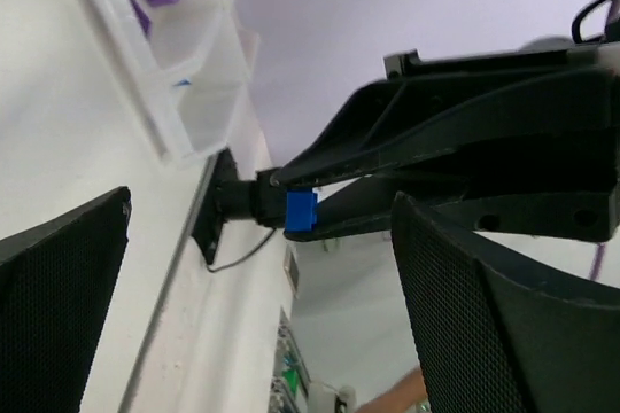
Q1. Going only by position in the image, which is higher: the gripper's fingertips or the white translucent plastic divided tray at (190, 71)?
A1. the white translucent plastic divided tray at (190, 71)

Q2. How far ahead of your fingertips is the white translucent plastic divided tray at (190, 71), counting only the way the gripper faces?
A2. 29.1 cm

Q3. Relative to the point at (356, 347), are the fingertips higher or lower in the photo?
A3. higher

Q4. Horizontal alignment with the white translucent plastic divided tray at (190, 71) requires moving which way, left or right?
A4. left

